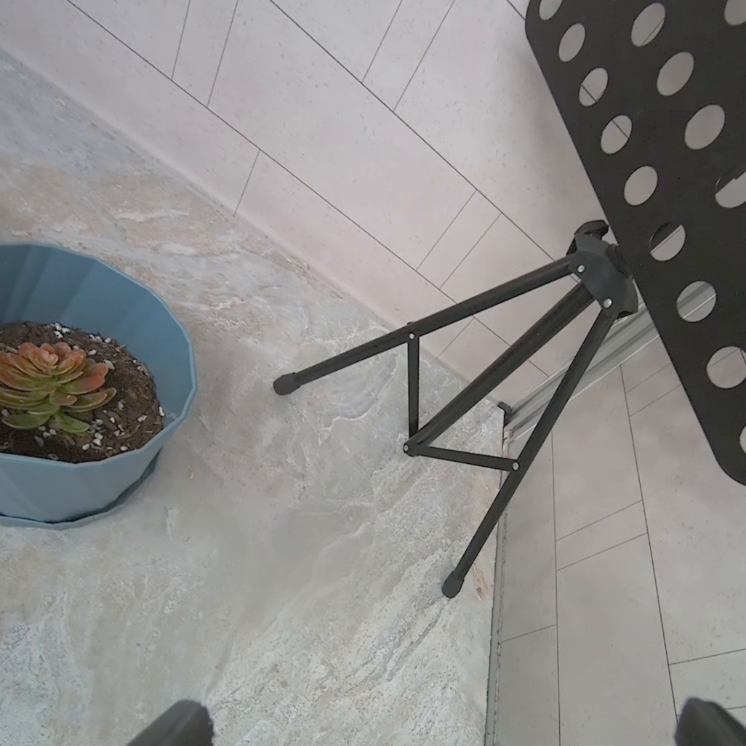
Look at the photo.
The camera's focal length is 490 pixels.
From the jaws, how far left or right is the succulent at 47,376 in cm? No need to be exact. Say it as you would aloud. left by twenty-four centimetres
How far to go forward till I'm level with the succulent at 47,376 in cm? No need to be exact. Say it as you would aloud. twenty-one centimetres
